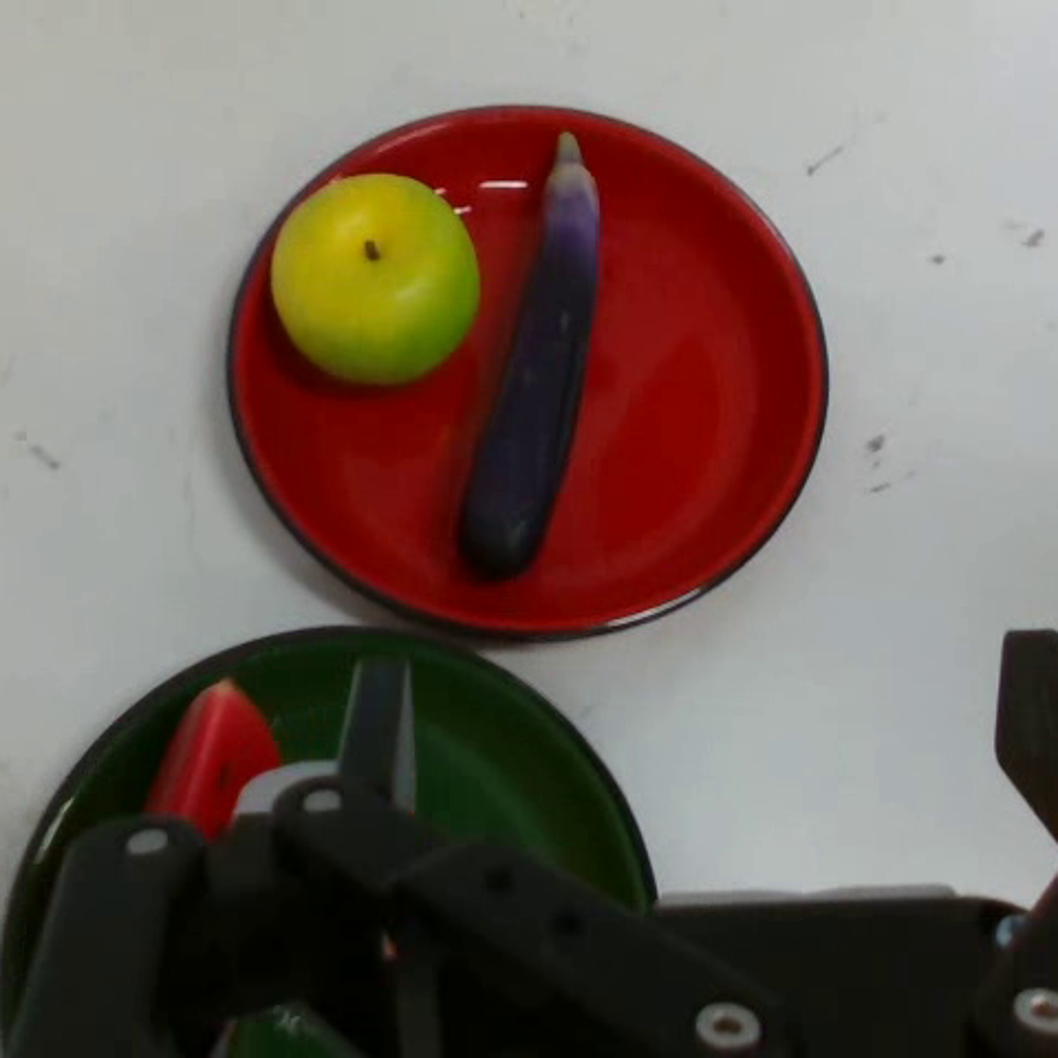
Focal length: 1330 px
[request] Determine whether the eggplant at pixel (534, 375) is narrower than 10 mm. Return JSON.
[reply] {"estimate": false}
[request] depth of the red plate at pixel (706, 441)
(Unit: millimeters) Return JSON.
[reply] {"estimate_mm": 538}
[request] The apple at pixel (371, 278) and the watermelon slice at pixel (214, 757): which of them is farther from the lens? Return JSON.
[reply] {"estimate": "apple"}
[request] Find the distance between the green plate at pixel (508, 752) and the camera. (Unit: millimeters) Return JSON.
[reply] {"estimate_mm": 470}
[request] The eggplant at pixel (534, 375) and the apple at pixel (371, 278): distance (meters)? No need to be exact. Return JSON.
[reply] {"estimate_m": 0.07}
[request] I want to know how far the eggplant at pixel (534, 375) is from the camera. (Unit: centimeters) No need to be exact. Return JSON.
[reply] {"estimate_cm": 51}
